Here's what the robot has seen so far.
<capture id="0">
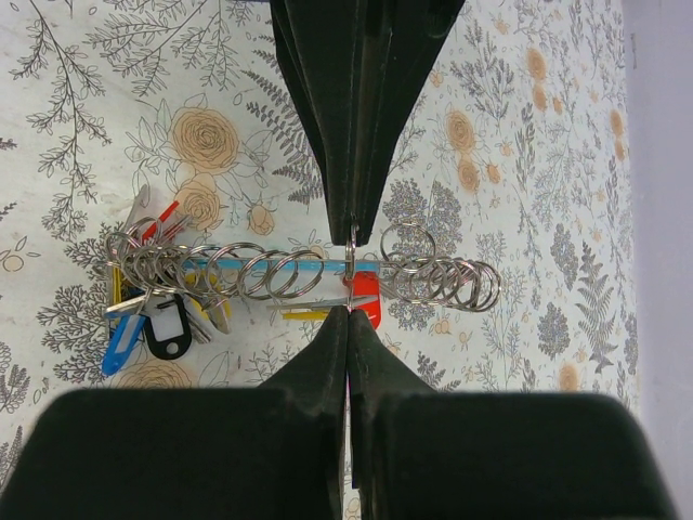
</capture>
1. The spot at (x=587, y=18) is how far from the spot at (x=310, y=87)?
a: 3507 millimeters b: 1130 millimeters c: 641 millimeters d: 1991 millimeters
c
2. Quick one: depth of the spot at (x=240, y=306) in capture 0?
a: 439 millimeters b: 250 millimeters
b
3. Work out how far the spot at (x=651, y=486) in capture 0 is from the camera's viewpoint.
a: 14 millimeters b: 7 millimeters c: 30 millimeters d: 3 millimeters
c
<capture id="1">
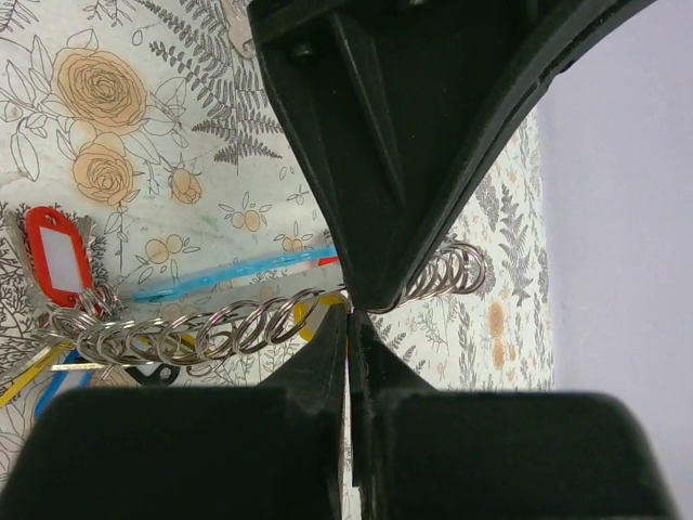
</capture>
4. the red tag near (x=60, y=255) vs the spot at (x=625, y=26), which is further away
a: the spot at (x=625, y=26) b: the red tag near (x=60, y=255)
a
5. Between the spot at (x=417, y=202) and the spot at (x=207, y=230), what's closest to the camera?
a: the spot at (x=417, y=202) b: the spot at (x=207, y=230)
a
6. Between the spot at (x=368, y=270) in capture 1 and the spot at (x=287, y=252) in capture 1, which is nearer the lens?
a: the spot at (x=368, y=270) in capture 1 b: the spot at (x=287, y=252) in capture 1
a
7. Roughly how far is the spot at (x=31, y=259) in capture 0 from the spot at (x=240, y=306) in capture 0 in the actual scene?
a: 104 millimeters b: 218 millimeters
a
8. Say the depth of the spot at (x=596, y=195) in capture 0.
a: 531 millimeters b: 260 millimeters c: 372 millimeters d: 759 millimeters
a
